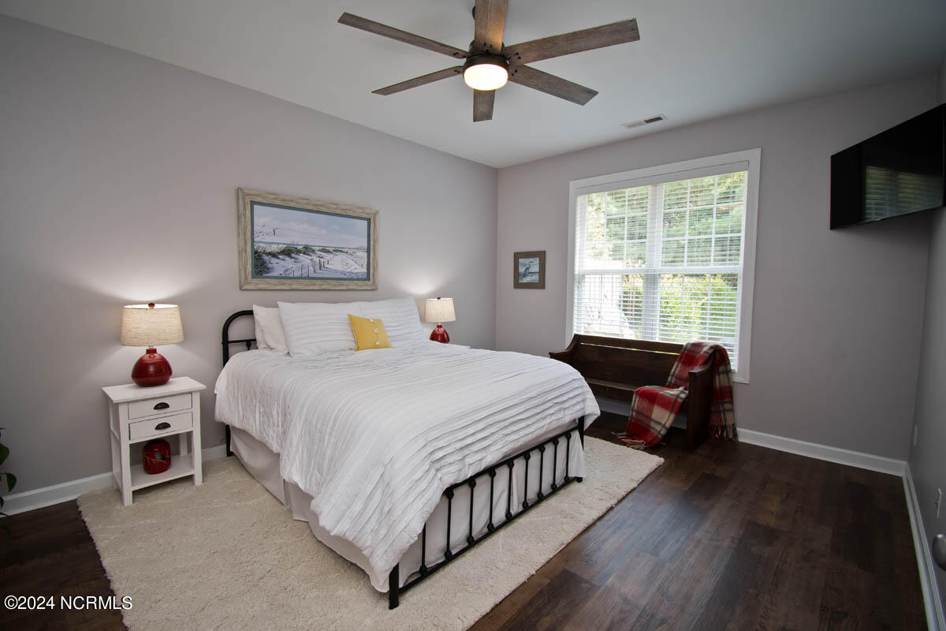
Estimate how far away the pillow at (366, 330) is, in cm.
320.9
